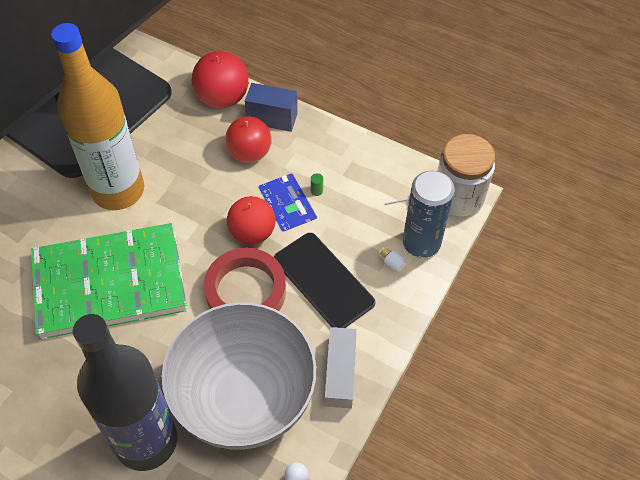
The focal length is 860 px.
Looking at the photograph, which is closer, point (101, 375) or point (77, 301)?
point (101, 375)

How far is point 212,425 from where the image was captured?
1.018 metres

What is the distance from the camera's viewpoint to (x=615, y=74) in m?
2.315

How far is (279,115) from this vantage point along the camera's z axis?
1.245m

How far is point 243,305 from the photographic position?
103.1 cm

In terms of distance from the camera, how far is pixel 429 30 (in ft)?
7.865

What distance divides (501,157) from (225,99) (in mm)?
1093

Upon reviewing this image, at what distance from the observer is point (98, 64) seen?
4.349ft

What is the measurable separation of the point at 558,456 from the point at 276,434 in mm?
1002

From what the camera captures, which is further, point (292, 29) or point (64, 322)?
point (292, 29)

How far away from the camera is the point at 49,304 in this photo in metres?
1.097

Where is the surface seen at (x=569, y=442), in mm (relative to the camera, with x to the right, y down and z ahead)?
(517, 420, 1774)

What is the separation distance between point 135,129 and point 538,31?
1495mm

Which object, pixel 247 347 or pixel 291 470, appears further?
pixel 247 347

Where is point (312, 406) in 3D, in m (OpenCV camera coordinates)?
(-0.009, 0.203, 1.045)

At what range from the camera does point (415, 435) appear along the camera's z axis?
1.779 metres

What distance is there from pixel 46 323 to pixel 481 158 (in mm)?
598
